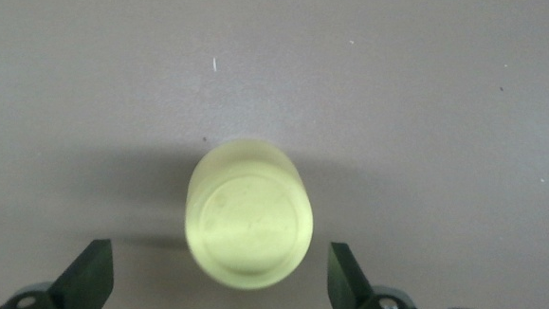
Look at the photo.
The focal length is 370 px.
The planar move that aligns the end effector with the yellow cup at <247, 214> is 1.1 centimeters to the right and 1.8 centimeters up.
